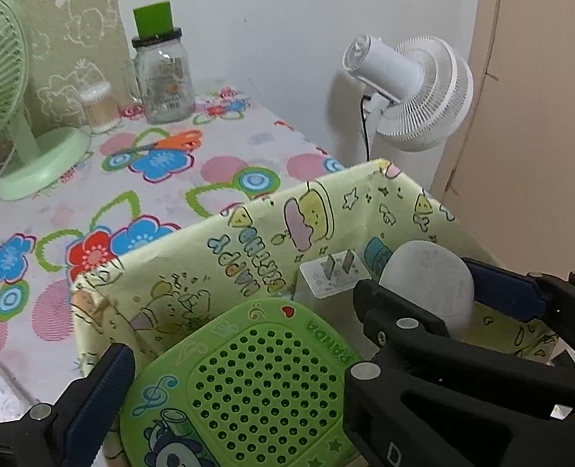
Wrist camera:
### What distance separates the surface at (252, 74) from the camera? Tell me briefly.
The surface at (252, 74) sits about 60.2 centimeters away.

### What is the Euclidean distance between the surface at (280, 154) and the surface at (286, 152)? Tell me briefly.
It comes to 0.8 centimeters.

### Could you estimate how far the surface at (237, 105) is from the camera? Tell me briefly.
That's 47.0 centimeters.

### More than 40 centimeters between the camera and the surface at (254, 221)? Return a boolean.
false

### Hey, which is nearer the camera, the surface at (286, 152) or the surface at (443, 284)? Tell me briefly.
The surface at (443, 284) is nearer the lens.

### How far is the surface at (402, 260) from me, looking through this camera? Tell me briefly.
Its depth is about 13.5 centimeters.

